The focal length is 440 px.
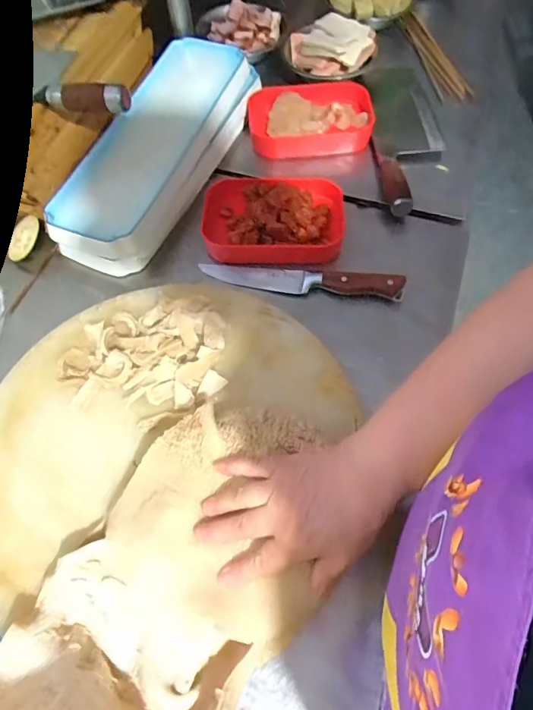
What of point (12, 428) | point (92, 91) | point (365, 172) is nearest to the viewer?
point (12, 428)

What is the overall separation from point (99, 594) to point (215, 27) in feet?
2.995

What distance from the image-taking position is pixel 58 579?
1.270 feet

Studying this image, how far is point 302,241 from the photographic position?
59.3 centimetres

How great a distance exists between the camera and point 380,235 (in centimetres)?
64.7

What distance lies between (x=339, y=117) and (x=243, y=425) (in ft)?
1.821

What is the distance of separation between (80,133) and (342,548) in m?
0.616

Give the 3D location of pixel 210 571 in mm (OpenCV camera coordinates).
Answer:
(-47, 182, 373)

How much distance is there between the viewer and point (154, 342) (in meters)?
0.492

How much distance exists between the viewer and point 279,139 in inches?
26.99

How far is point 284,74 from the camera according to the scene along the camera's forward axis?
0.803 metres

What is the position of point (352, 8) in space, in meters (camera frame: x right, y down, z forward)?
(0.160, -0.643, 0.823)

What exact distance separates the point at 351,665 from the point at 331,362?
29.3 cm

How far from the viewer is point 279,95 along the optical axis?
2.444 ft

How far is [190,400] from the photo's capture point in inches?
18.42

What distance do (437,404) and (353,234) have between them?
39.8cm

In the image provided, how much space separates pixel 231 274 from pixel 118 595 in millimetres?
392

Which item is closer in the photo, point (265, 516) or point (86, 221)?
point (265, 516)

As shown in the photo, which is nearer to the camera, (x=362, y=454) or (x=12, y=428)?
(x=362, y=454)

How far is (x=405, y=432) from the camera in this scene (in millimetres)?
324

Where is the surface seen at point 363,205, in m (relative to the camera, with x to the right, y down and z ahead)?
(0.140, -0.217, 0.643)

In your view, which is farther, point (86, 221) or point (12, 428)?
point (86, 221)

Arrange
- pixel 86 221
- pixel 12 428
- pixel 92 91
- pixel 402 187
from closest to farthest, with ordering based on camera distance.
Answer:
pixel 12 428
pixel 92 91
pixel 86 221
pixel 402 187
